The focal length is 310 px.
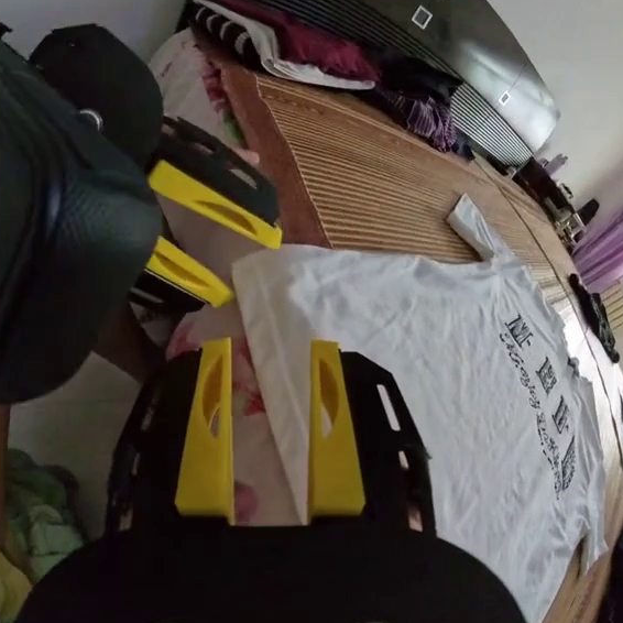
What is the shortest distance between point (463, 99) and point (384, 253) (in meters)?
1.986

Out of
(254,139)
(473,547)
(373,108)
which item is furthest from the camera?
(373,108)

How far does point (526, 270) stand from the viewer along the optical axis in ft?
2.953

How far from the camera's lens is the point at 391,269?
472 mm

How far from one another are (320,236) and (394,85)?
3.589 feet

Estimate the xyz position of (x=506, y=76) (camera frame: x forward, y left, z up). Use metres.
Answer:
(1.598, -1.461, 1.645)

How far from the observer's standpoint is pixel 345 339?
1.185ft

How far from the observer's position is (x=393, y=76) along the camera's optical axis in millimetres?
1058

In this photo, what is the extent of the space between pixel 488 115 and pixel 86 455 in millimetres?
2986

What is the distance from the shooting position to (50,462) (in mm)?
658

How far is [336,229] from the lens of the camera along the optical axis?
463mm

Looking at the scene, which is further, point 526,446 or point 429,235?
point 429,235

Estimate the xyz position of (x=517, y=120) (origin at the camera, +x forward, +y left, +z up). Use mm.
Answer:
(1995, -1778, 1558)

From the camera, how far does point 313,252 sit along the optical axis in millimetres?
389

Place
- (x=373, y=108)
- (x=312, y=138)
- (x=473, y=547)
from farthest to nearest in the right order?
(x=373, y=108), (x=312, y=138), (x=473, y=547)

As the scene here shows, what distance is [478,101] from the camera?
171.0 cm

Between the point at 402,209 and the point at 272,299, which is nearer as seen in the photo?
the point at 272,299

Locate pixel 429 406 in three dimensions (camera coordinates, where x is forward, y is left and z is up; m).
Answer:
(0.393, -0.161, -0.127)

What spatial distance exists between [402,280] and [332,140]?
1.208ft

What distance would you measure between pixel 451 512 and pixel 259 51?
99.2cm

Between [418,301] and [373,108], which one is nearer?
[418,301]

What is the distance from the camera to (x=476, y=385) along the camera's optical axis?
47.4cm

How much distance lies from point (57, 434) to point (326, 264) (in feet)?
3.193
